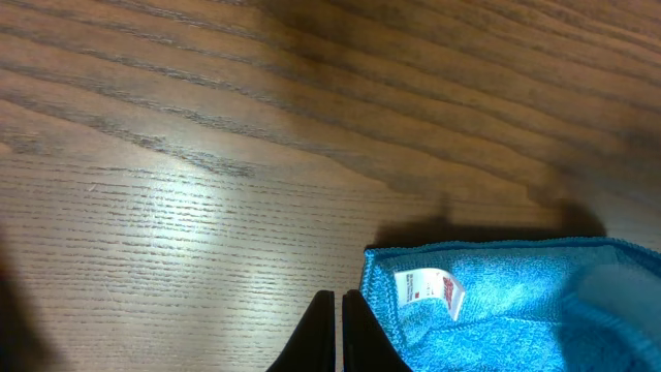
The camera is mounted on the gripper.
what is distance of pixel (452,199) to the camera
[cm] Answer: 17.6 cm
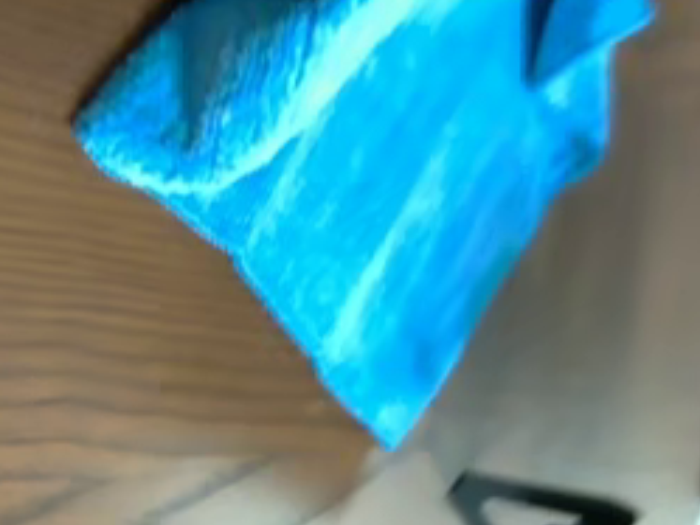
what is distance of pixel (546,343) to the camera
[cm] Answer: 50.0 cm
